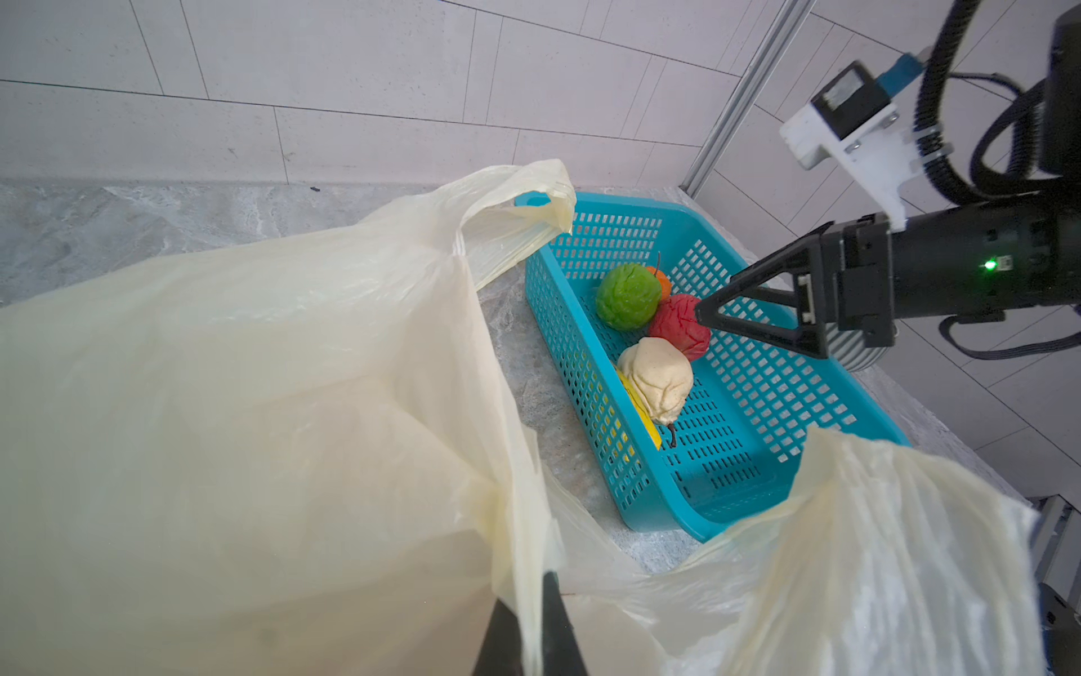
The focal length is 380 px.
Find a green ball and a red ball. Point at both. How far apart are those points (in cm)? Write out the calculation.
Green ball: pixel (628, 292), depth ≈ 48.2 cm
Red ball: pixel (673, 325), depth ≈ 46.4 cm
Offset in the image plane ≈ 6.5 cm
Depth offset = 48.2 - 46.4 = 1.8 cm
Straight-line distance = √(offset in the image plane² + depth offset²) = √(6.5² + 1.8²) = 6.7 cm
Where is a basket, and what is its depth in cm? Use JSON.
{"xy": [763, 390], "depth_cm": 44.4}
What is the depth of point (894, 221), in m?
0.215
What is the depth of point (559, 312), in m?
0.385
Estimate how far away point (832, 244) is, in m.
0.219
